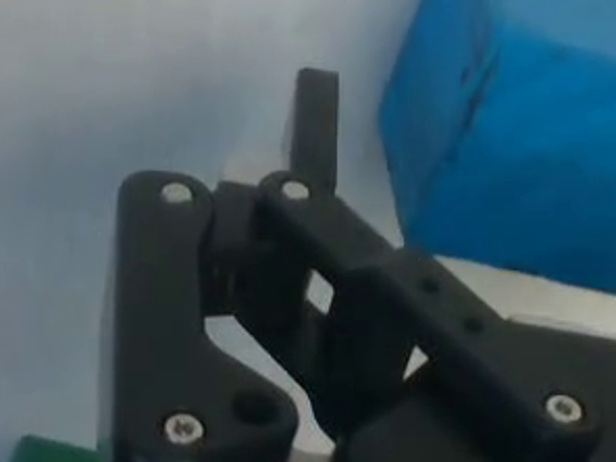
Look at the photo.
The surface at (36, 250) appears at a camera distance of 304 millimetres.
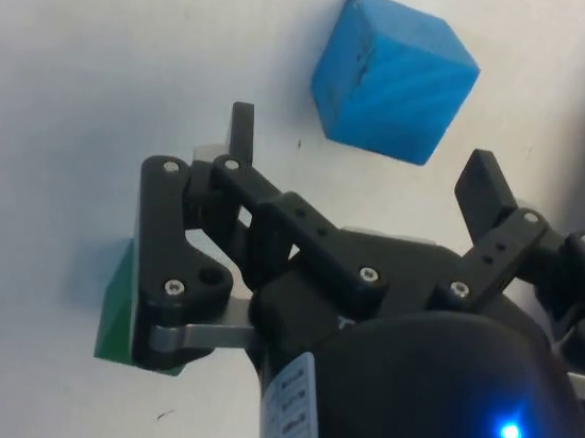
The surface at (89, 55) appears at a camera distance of 295 millimetres.
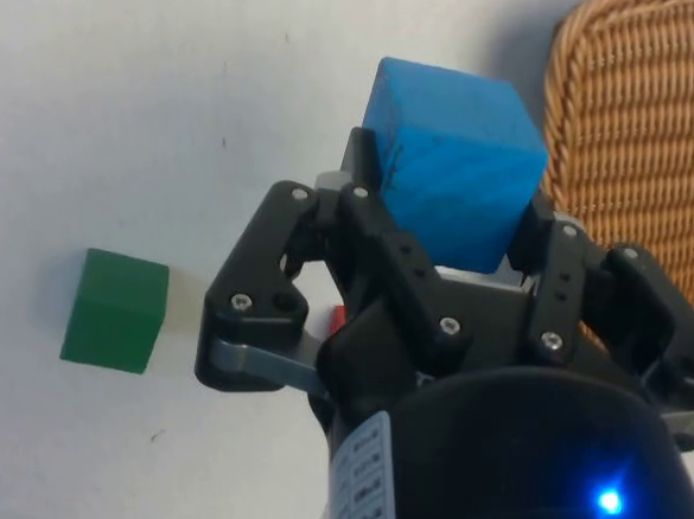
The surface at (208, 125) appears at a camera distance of 407 millimetres.
